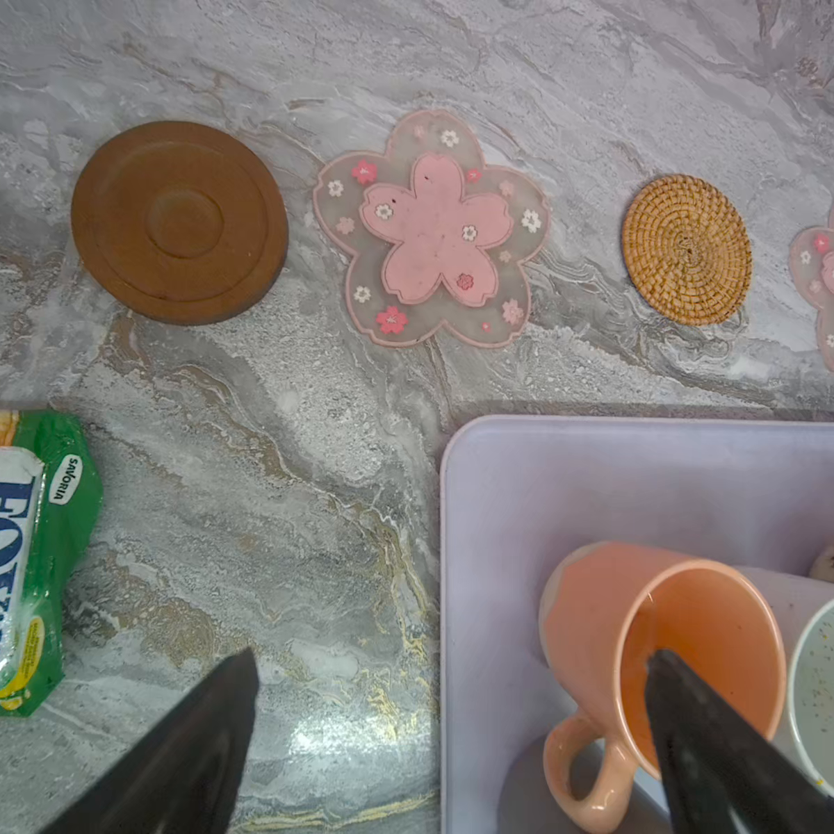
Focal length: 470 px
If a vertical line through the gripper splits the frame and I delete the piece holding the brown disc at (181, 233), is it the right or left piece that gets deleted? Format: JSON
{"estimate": "left"}
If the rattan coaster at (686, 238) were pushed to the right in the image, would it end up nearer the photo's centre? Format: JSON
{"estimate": "no"}
